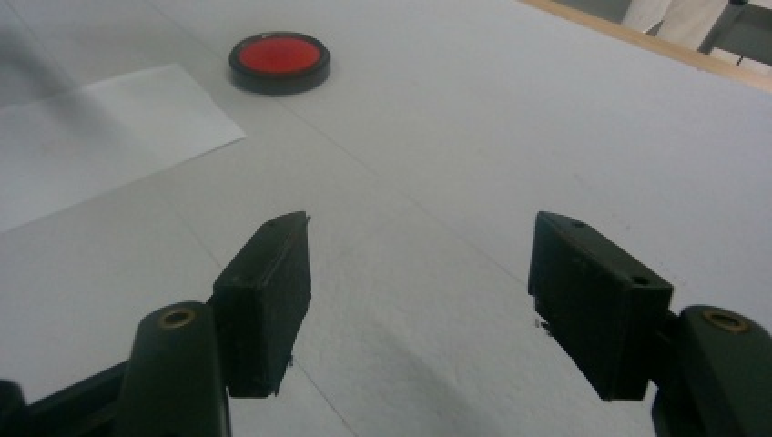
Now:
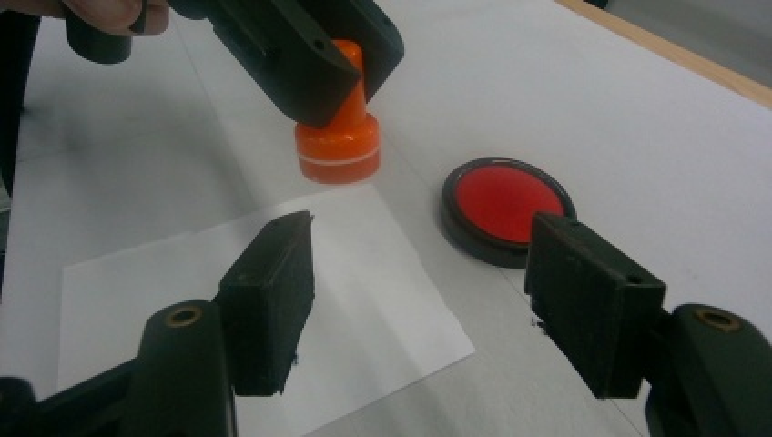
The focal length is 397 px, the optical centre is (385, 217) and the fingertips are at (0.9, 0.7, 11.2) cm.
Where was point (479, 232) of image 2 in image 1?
[262, 74]
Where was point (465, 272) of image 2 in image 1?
[248, 102]
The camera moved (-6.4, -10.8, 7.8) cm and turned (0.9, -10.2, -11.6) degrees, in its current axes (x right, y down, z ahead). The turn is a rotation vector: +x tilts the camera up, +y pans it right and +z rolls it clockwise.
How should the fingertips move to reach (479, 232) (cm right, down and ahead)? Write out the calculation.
Match in image 1: (262, 74)
Lens distortion: small
Corrected for the turn = (262, 74) rotated by (-0.9, 10.2, 11.6) degrees = (365, 71)
Shift in y = 71 − 232 = -161 px
Pixels from centre = 71 − 217 = -146 px
Depth = (focal length × move down − pixels from centre × move ahead) ÷ shift = (397 × (-10.8) − (-146) × 7.8) ÷ (-161) = (-4287.6 − (-1138.8)) ÷ (-161) = -3148.8 ÷ (-161) = 19.6 cm
Right of the camera = (x − centre x) × depth ÷ focal length = (479 − 385) × 19.6 ÷ 397 = 4.6 cm
Down from the camera = (y − centre y) × depth ÷ focal length = (232 − 217) × 19.6 ÷ 397 = 0.7 cm
From the fingertips = (right, down, depth) − fingertips = (4.6, 0.7, 19.6) − (0.9, 0.7, 11.2) = (3.7, 0.0, 8.4) cm
Is that point where the fingertips would close? no
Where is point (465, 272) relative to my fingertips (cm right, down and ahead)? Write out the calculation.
Match in image 1: (248, 102)
Lens distortion: small
Corrected for the turn = (248, 102) rotated by (-0.9, 10.2, 11.6) degrees = (347, 96)
Shift in y = 96 − 272 = -176 px
Pixels from centre = 96 − 217 = -121 px
Depth = (focal length × move down − pixels from centre × move ahead) ÷ shift = (397 × (-10.8) − (-121) × 7.8) ÷ (-176) = (-4287.6 − (-943.8)) ÷ (-176) = -3343.8 ÷ (-176) = 19.0 cm
Right of the camera = (x − centre x) × depth ÷ focal length = (465 − 385) × 19.0 ÷ 397 = 3.8 cm
Down from the camera = (y − centre y) × depth ÷ focal length = (272 − 217) × 19.0 ÷ 397 = 2.6 cm
From the fingertips = (right, down, depth) − fingertips = (3.8, 2.6, 19.0) − (0.9, 0.7, 11.2) = (2.9, 1.9, 7.8) cm
Is that point where the fingertips would close? no
